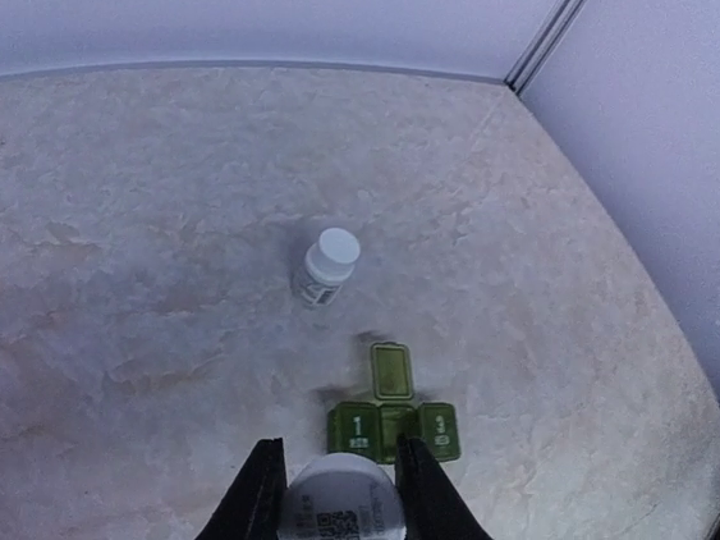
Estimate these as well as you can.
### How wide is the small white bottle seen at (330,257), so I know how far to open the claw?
About 31 millimeters

